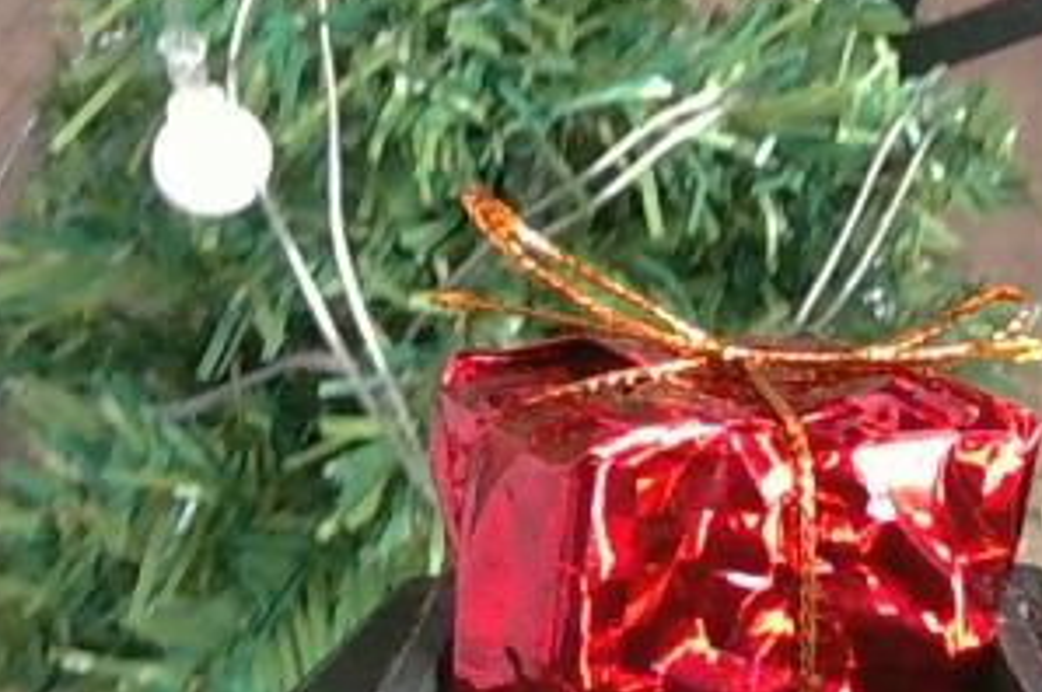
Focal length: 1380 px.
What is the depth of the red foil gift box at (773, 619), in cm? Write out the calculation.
Real size ≈ 3.3 cm
Endpoints: (452, 579), (990, 646)
Size in the image = √((990 − 452)² + (646 − 579)²) = 542 px
Distance = focal length × real size / size in the image = 1380 × 3.3 / 542 = 8.4 cm
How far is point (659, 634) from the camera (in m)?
0.08
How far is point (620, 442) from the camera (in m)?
0.08
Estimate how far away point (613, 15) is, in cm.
21.5
